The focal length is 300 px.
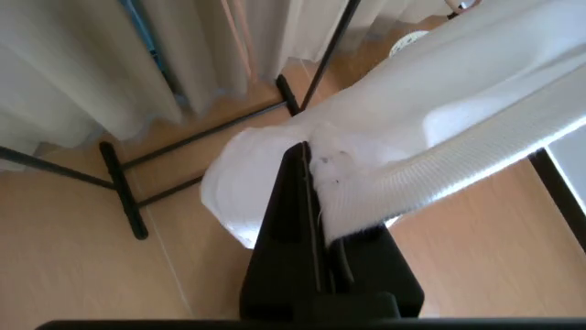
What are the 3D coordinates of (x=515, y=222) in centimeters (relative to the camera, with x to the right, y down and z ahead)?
(101.0, 26.5, 132.4)

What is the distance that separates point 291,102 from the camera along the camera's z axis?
1266 mm

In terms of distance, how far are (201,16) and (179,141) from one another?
538mm

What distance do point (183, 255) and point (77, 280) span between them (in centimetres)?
36.4

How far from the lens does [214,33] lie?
861 mm

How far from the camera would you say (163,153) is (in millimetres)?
1168

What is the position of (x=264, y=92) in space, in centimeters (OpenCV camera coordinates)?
(-11.2, -30.5, 128.9)

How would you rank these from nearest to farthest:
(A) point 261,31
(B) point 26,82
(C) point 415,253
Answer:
(B) point 26,82 → (A) point 261,31 → (C) point 415,253

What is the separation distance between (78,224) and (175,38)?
2.608 ft

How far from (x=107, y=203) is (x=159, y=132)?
328mm

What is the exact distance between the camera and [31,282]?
101.8 centimetres

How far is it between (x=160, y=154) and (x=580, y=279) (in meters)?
1.860

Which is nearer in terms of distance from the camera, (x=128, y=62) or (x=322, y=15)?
(x=128, y=62)

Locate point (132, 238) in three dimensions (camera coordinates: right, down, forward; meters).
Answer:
(-0.579, 0.278, 1.094)

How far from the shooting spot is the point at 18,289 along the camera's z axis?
1010 mm

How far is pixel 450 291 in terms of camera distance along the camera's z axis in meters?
1.212

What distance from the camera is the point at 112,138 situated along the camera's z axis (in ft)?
3.765

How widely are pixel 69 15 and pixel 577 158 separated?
1786mm

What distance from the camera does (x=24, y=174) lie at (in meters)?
1.098

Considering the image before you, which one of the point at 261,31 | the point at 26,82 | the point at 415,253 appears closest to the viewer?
the point at 26,82

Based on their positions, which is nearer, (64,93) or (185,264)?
(64,93)

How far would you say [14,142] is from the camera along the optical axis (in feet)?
3.171

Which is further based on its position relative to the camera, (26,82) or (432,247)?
(432,247)
